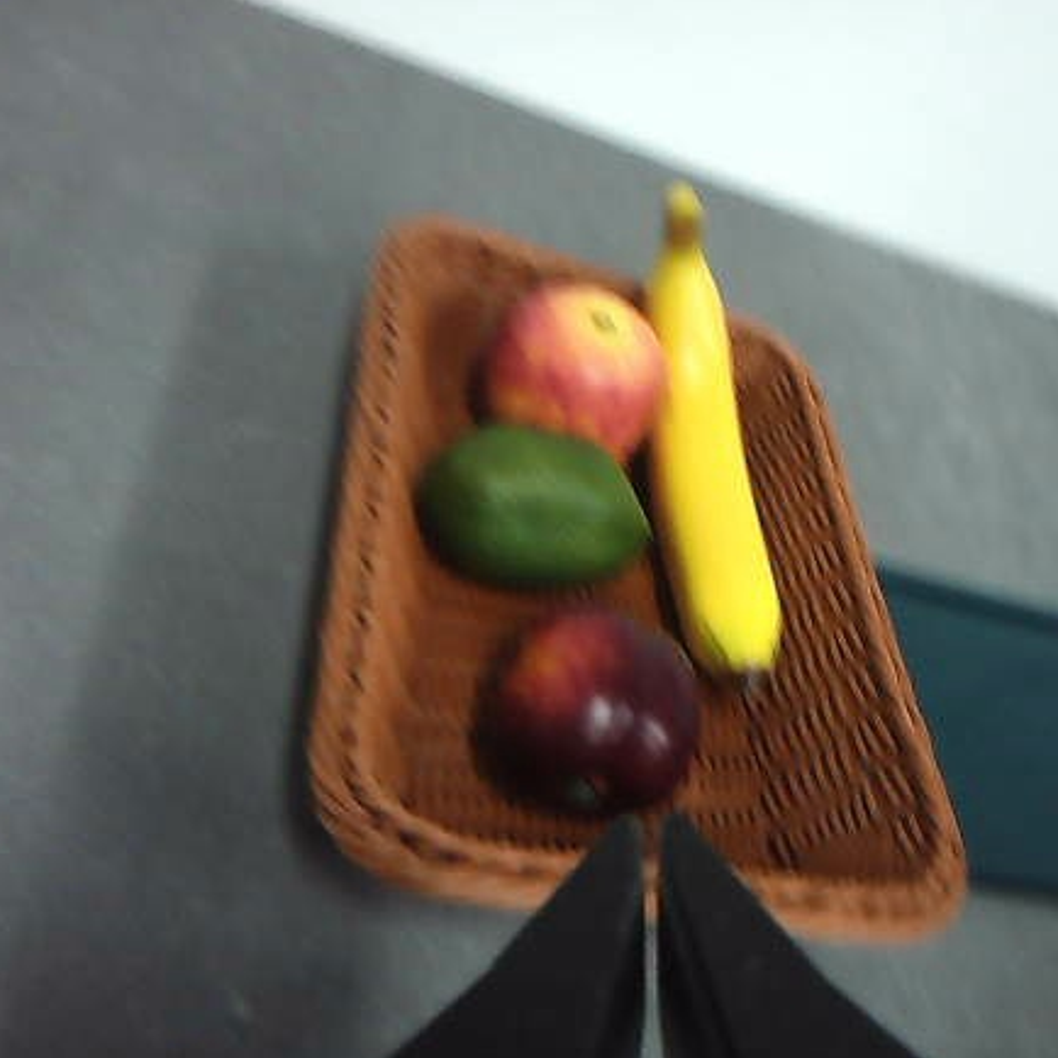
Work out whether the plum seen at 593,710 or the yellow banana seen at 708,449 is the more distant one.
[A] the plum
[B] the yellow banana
[B]
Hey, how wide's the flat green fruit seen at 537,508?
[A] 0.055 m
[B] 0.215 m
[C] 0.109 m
[A]
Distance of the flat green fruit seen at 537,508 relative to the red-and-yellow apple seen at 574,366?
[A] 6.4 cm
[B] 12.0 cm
[A]
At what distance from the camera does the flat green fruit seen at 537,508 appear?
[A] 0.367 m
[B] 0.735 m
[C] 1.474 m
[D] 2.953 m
[A]
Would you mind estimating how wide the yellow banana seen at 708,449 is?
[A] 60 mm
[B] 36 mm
[B]
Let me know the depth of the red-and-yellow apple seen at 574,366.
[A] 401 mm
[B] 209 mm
[A]
